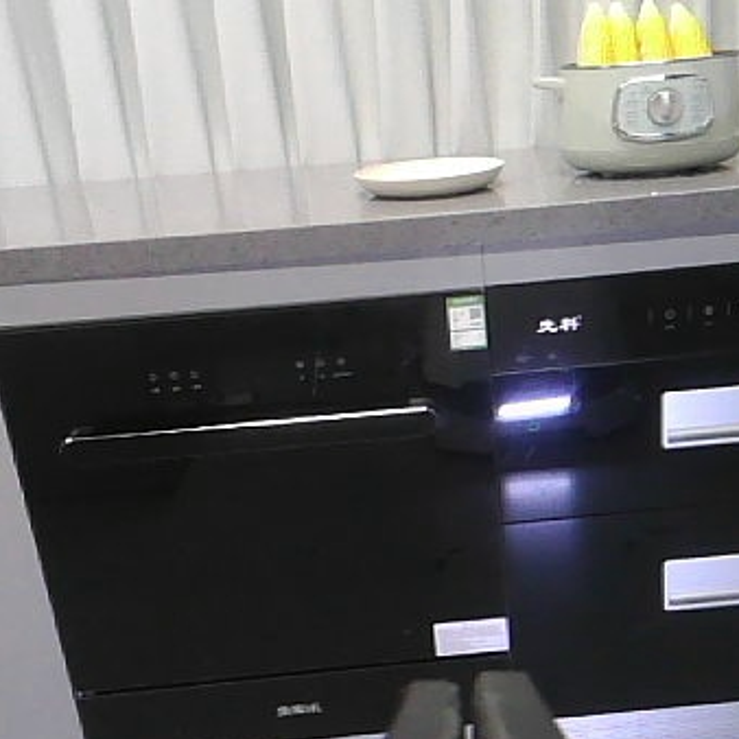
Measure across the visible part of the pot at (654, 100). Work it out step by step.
Physical size ≈ 12.5 cm
Endpoints: (651, 62), (662, 171)
Apparent size = √((662 − 651)² + (171 − 62)²) = 110 px
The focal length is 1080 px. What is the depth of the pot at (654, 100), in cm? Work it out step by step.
Distance = focal length × physical size ÷ apparent size = 1080 × 12.5 ÷ 110 = 122.7 cm
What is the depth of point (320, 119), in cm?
177.8
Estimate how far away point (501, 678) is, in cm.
11.2
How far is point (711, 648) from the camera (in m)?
1.479
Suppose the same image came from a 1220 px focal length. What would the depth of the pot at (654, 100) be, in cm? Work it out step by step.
Distance = focal length × physical size ÷ apparent size = 1220 × 12.5 ÷ 110 = 138.6 cm
